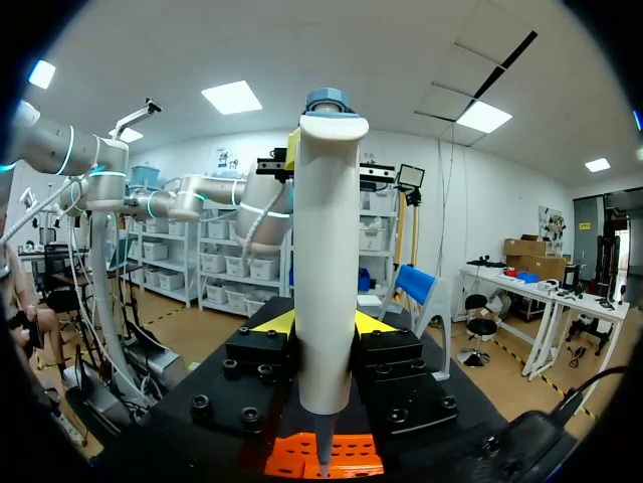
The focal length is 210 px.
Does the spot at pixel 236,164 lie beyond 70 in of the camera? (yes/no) yes
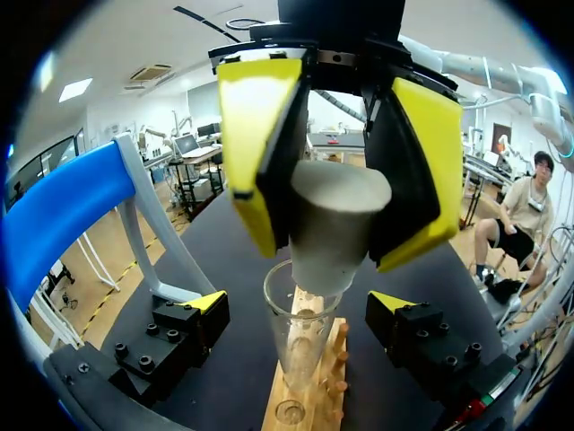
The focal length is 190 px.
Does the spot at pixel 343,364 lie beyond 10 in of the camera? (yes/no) no
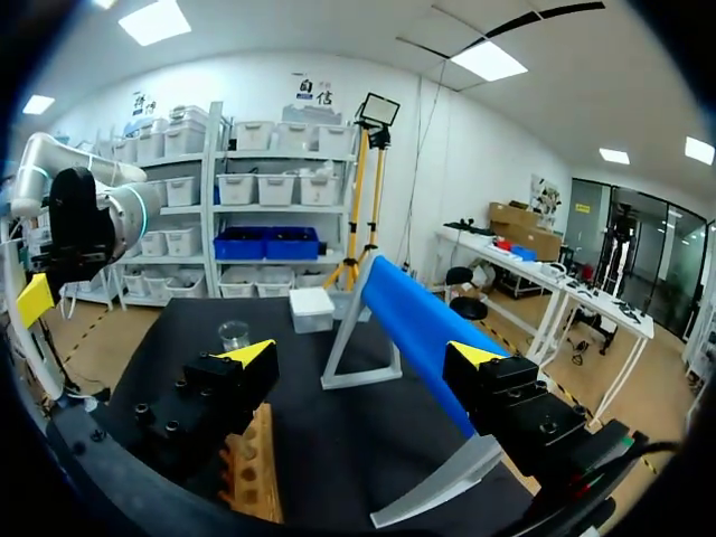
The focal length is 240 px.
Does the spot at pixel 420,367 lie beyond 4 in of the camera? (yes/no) yes
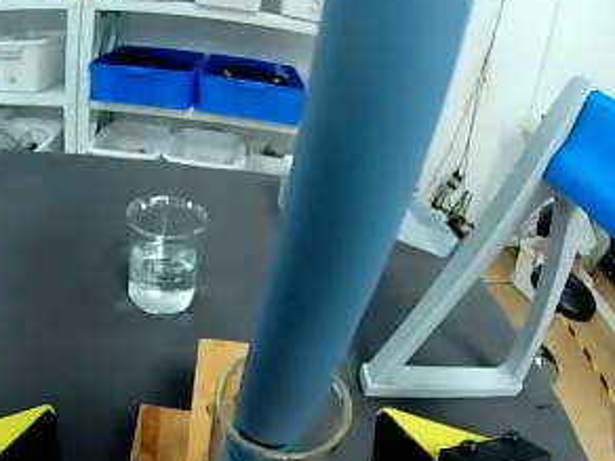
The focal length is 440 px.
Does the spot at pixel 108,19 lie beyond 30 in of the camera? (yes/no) yes
